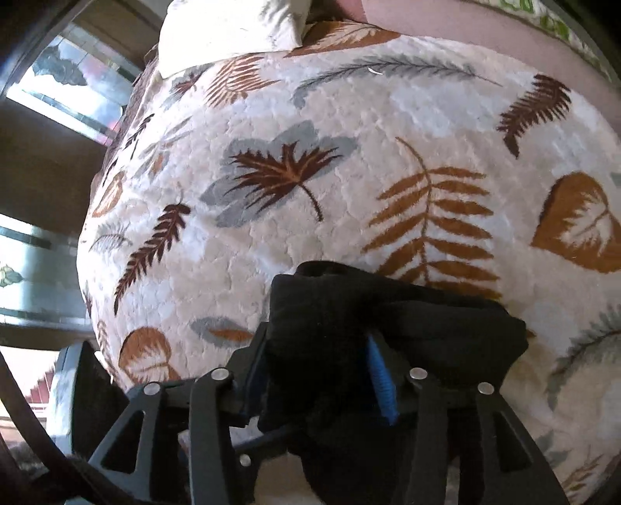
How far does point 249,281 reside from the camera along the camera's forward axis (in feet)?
0.668

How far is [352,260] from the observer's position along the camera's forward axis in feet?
0.594

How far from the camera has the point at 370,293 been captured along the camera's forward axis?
136mm

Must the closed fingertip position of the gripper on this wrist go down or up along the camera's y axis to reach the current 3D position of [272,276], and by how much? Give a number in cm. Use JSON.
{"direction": "up", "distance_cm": 2.9}

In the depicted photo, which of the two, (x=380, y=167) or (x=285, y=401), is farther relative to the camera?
(x=380, y=167)

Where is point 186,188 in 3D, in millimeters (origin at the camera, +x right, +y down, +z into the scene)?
(-162, -99, 255)

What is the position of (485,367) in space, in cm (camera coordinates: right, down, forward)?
(10.5, 6.2, 11.2)

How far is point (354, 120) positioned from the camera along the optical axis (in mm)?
200

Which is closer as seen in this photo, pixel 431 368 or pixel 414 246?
pixel 431 368

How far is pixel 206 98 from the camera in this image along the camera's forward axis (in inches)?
11.55

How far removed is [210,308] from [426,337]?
0.623 feet

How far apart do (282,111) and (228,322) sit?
0.237 meters

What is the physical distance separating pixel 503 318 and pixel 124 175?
23.79 inches

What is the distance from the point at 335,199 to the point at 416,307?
109mm

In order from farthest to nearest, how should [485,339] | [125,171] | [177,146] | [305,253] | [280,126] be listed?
[125,171], [177,146], [280,126], [305,253], [485,339]

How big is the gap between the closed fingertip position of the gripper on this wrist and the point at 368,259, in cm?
7.5

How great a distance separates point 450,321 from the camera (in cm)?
12.4

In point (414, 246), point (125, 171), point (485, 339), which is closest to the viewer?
point (485, 339)

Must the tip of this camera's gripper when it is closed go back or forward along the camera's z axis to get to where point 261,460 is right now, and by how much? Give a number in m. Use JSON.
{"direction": "back", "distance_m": 0.021}

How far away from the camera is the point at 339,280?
13.6 centimetres

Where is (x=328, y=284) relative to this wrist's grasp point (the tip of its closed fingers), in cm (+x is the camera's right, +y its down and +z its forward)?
(0.5, -2.7, 0.4)

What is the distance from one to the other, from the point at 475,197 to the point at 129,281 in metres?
0.421

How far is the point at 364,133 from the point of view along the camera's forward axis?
0.639 ft

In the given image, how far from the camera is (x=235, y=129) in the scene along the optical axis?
0.825 ft

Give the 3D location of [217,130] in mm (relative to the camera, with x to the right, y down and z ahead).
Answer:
(-133, -183, 262)

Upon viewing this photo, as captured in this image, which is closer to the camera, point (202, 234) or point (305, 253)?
point (305, 253)

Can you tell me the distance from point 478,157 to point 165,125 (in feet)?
1.611
